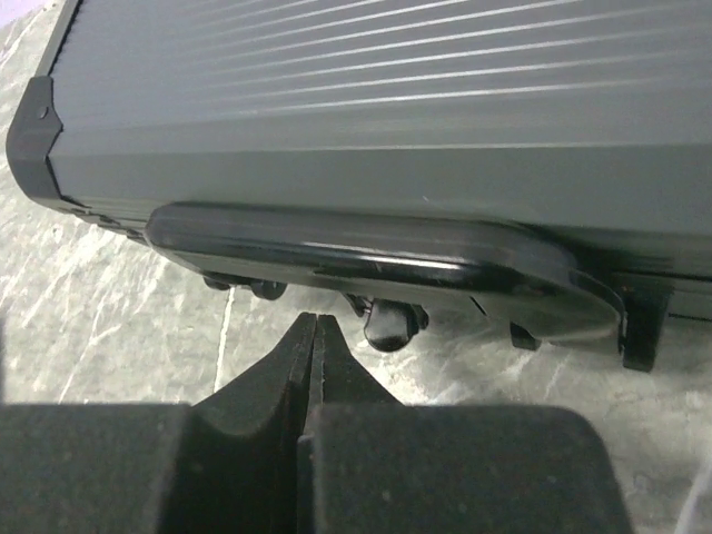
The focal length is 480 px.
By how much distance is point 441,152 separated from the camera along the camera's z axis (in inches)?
3.87

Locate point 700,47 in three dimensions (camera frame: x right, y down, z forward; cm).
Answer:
(5.7, -3.6, 8.2)

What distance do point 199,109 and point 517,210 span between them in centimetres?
9.6

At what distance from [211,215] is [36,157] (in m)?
0.100

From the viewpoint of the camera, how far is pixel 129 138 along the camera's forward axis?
152mm

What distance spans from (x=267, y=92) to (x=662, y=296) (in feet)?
0.357

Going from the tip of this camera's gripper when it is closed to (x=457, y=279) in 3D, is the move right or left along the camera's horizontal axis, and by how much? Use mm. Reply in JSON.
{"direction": "right", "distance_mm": 32}

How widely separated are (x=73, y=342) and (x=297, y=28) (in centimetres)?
26.1

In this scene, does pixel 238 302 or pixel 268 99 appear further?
pixel 238 302

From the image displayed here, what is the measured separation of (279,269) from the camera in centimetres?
12.1

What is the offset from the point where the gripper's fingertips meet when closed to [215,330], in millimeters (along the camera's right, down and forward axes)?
(-60, 15, 96)

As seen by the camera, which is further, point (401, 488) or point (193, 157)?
point (193, 157)

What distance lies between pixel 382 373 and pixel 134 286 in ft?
0.568

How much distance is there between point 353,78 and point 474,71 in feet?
0.097

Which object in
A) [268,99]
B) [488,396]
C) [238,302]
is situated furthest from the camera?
[238,302]

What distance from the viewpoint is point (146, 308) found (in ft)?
0.903

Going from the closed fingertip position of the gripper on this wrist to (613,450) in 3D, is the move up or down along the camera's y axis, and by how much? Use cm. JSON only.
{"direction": "down", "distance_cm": 3.9}

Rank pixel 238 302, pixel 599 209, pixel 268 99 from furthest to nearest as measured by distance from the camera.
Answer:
pixel 238 302, pixel 268 99, pixel 599 209

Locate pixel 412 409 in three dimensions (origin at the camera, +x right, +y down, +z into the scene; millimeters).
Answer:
(4, 10, 34)

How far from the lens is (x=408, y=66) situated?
0.356 ft

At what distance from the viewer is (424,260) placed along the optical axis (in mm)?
96

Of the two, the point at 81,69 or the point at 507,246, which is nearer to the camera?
the point at 507,246

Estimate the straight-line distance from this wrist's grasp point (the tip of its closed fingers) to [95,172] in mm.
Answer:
94

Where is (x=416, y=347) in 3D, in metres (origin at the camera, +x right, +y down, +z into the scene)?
(0.024, 0.032, 0.193)

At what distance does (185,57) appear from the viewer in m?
0.152

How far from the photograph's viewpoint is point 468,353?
0.601 feet

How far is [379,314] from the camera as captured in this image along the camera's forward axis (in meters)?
0.169
